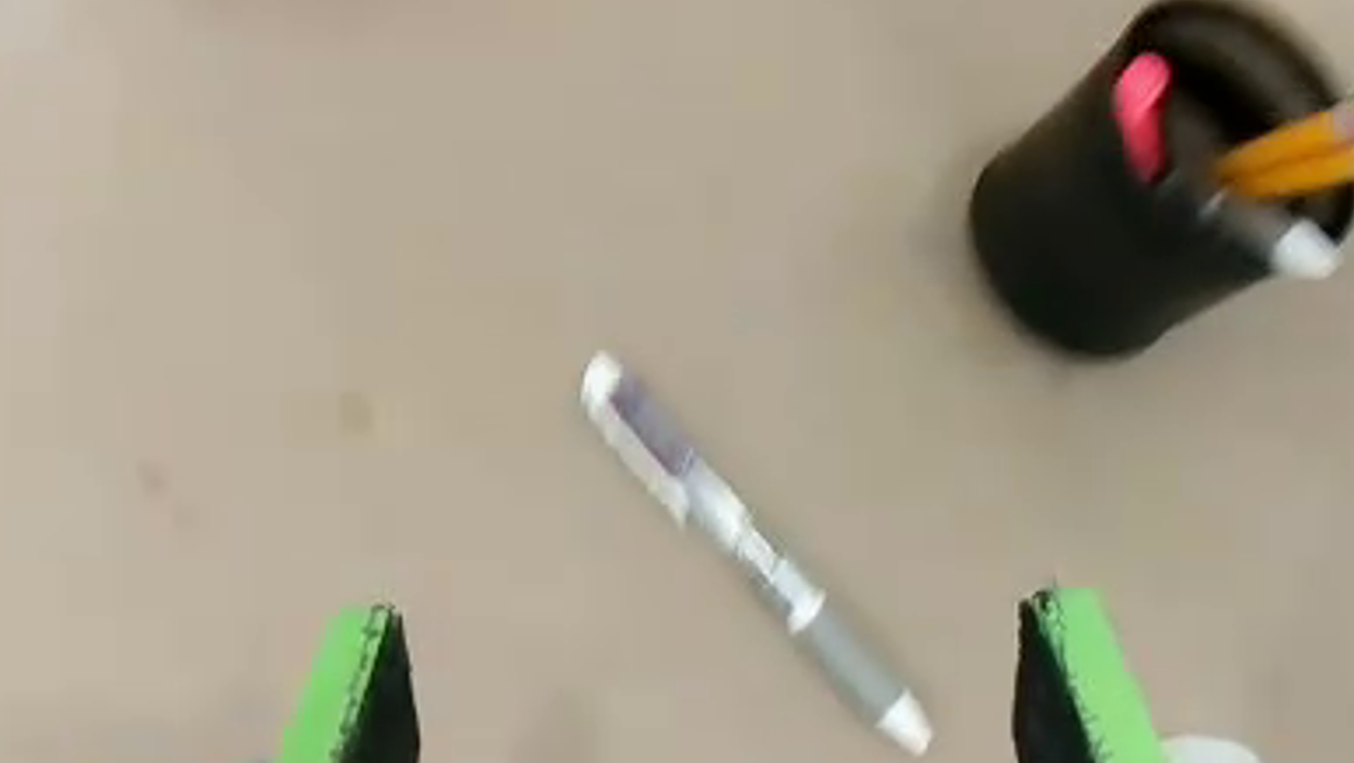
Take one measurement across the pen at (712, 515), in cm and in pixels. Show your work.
Real span ~ 14.1 cm
Edge pixels: (587, 373), (920, 751)
Apparent span = sqrt((920 - 587)**2 + (751 - 373)**2) = 504 px
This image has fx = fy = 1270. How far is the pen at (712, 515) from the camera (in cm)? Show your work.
Depth = focal length * real span / apparent span = 1270 * 14.1 / 504 = 35.5 cm
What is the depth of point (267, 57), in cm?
36.6
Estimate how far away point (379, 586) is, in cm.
32.7
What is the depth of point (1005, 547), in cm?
36.4
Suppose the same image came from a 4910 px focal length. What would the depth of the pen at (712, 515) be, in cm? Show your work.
Depth = focal length * real span / apparent span = 4910 * 14.1 / 504 = 137.4 cm
